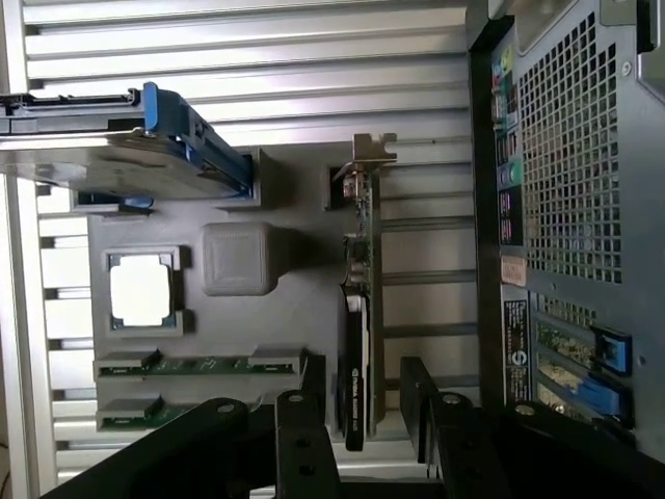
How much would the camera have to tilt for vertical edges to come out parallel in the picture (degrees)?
88°.
